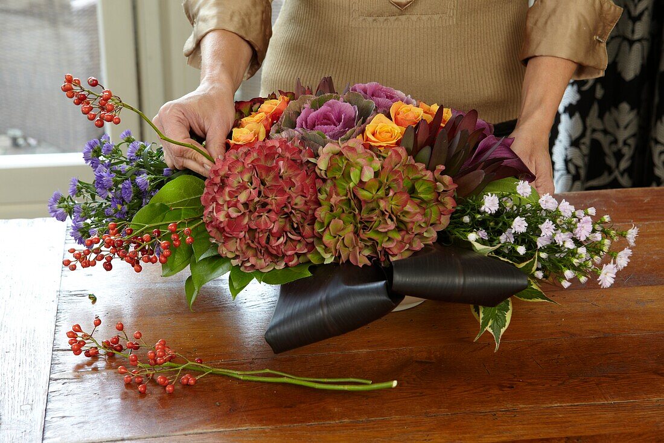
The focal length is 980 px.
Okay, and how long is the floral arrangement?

roughly 70.0 cm

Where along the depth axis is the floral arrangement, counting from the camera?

roughly 115.0 cm

